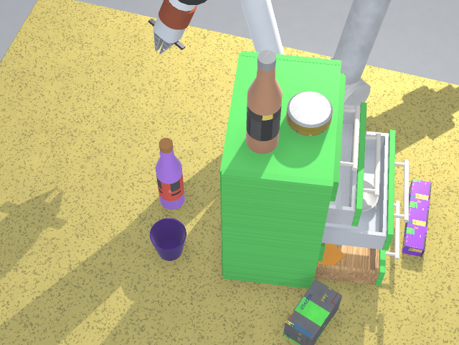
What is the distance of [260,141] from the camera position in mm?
1413

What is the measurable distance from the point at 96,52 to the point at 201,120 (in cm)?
37.2

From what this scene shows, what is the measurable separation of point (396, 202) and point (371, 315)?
0.275 metres

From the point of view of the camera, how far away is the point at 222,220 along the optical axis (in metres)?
1.558

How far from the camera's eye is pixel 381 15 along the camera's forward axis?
5.545 feet

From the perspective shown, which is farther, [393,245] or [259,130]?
[393,245]

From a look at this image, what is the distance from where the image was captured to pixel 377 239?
1586 millimetres

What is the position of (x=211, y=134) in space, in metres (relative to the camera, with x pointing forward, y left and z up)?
(2.000, 0.045, 0.096)

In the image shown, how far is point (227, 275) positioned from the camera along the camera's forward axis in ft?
5.787

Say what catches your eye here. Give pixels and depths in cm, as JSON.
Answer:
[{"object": "can", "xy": [309, 113], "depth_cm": 145.0}, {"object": "bottle", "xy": [264, 106], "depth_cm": 132.8}]

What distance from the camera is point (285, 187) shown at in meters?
1.429

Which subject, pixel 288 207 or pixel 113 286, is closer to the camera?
pixel 288 207

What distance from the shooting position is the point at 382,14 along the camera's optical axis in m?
1.689

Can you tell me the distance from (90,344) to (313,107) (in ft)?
2.327

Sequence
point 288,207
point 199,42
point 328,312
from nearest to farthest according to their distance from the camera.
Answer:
point 288,207 → point 328,312 → point 199,42

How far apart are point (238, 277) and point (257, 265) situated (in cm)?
8.3

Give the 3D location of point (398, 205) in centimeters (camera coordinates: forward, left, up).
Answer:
(182.2, -39.1, -7.7)

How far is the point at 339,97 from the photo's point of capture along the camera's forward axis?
5.038 ft
